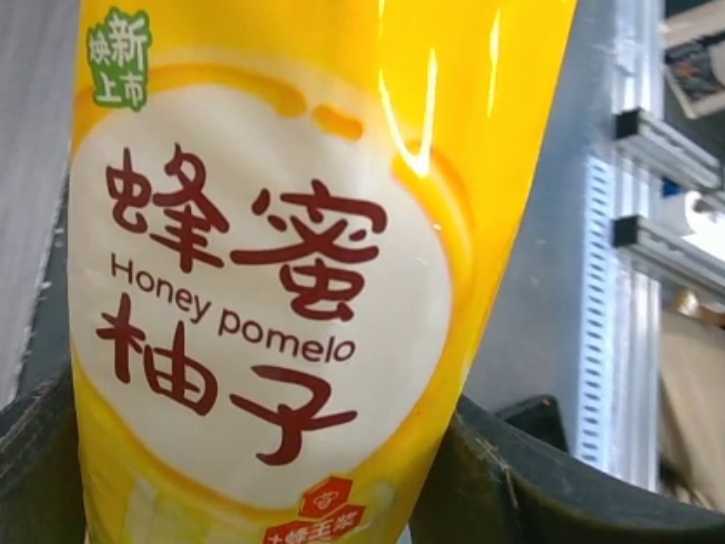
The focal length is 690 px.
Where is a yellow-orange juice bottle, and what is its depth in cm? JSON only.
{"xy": [320, 49], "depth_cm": 6.4}
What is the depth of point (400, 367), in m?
0.08
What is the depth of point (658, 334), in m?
0.67
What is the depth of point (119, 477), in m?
0.10
